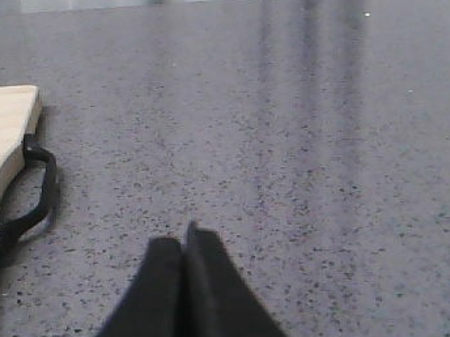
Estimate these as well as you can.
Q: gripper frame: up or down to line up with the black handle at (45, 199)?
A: down
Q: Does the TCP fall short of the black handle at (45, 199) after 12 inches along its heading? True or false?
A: false
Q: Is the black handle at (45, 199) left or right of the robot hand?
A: left
